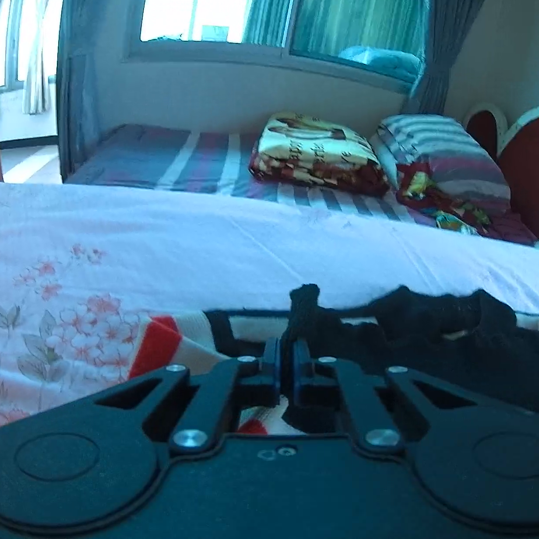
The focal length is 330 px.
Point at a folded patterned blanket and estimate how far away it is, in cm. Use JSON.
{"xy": [318, 154], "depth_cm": 110.9}
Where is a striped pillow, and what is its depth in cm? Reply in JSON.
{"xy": [441, 154], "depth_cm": 119.4}
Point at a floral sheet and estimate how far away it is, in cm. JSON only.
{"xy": [121, 241], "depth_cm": 28.1}
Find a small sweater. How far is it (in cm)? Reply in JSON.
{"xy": [449, 355], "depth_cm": 21.4}
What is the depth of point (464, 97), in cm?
158.1
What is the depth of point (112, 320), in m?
0.21
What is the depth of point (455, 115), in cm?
165.6
